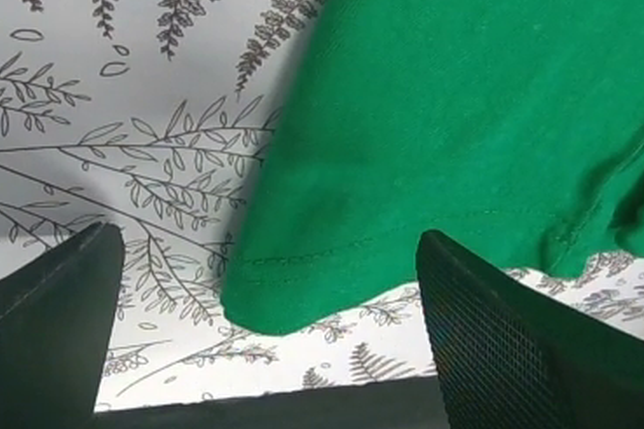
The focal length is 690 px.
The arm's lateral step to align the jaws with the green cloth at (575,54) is 71 mm right.
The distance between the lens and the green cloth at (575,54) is 155 mm.
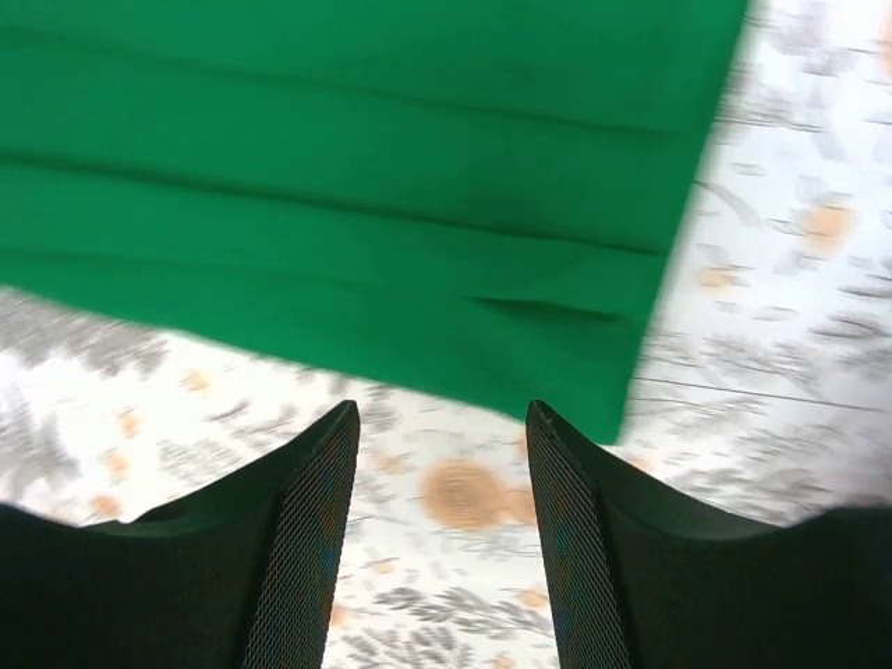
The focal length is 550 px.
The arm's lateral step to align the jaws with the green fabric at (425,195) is 8 mm left.
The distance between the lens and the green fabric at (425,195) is 224 mm.
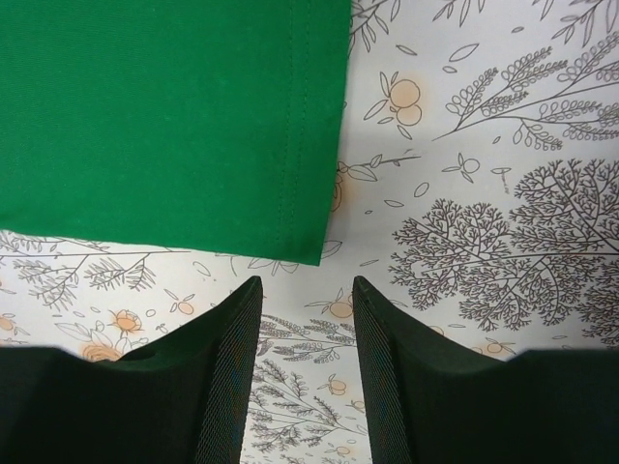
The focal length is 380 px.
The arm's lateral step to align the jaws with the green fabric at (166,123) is 58 mm left.
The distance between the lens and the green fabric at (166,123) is 156 mm.
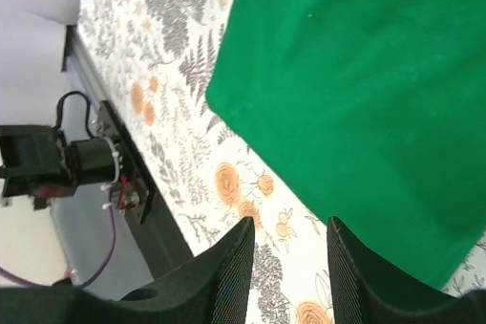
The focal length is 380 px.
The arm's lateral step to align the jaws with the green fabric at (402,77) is 58 mm right.
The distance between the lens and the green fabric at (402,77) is 196 mm.
